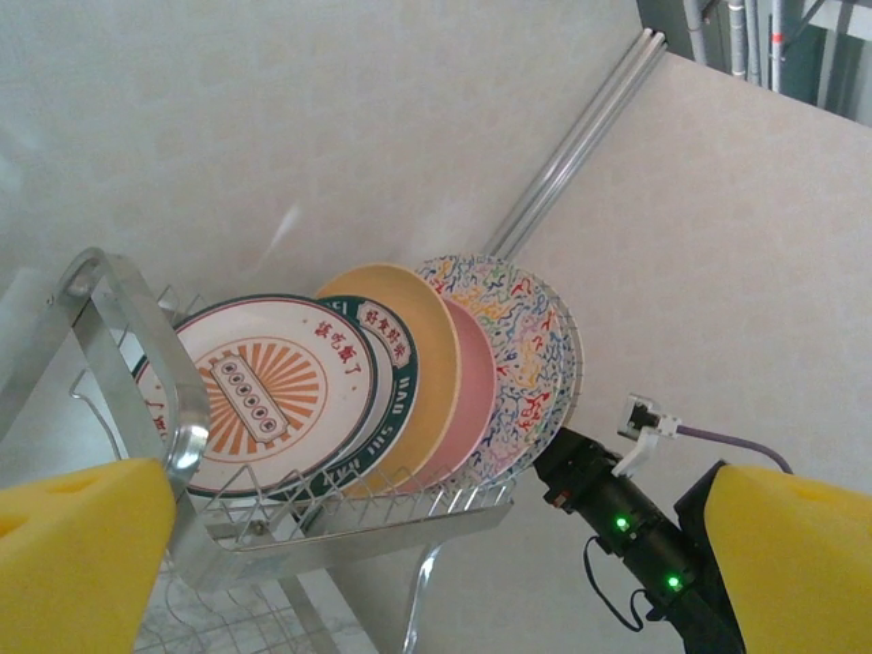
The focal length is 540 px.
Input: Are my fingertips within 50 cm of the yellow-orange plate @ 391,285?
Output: Yes.
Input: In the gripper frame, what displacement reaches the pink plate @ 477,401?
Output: 3.2 cm to the right, 21.8 cm down and 30.9 cm forward.
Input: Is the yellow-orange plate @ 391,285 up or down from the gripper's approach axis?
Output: Down.
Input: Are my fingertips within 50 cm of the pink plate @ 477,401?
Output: Yes.
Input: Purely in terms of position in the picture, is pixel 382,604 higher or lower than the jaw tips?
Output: Lower.
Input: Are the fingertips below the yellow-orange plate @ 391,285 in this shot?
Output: Yes.
